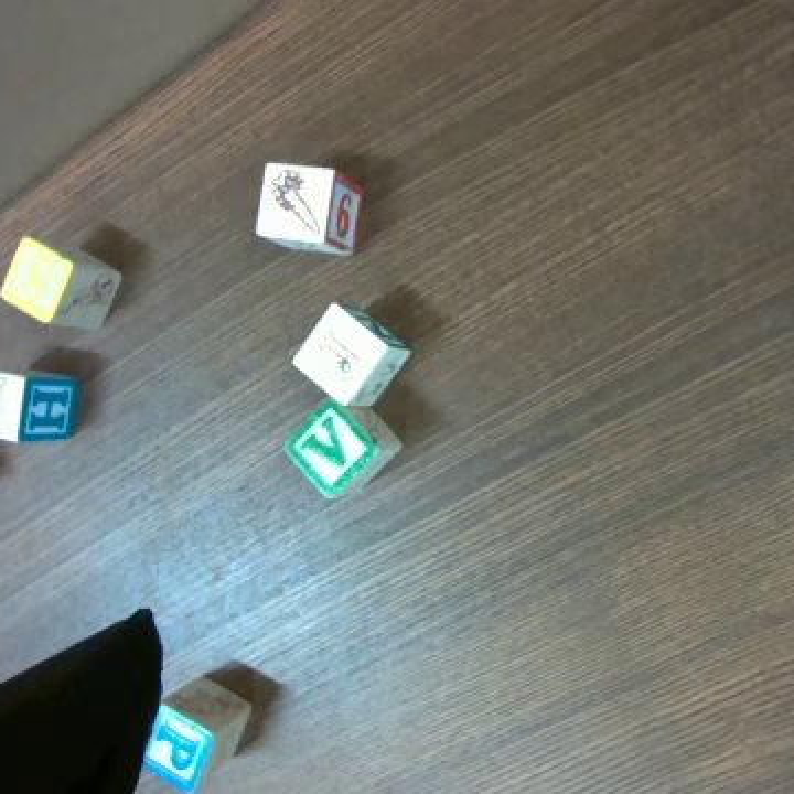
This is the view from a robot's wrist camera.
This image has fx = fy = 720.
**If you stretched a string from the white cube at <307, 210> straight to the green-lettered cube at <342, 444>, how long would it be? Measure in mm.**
Around 93 millimeters, point to point.

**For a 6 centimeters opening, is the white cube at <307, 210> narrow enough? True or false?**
true

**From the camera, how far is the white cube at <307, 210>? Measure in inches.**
Approximately 11.1 inches.

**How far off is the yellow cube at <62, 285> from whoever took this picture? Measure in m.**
Approximately 0.304 meters.

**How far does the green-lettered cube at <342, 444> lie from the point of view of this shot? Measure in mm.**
279 millimeters or so.

